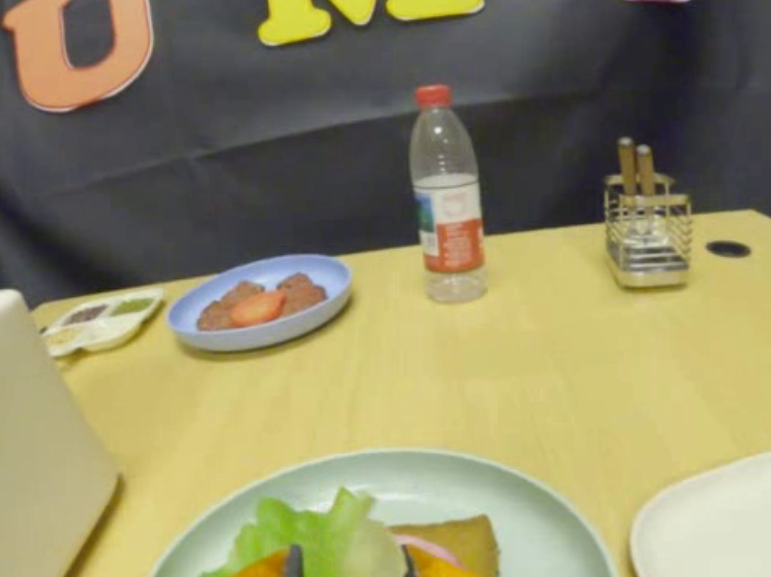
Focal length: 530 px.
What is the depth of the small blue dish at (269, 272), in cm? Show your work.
True size ≈ 21.3 cm
Edges: (174, 332), (350, 274)
Size in pixels = √((350 − 174)² + (332 − 274)²) = 185 px
Depth = focal length × true size / size in pixels = 530 × 21.3 / 185 = 61.0 cm
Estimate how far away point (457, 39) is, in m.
0.687
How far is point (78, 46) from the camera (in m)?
0.684
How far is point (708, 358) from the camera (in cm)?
33.3
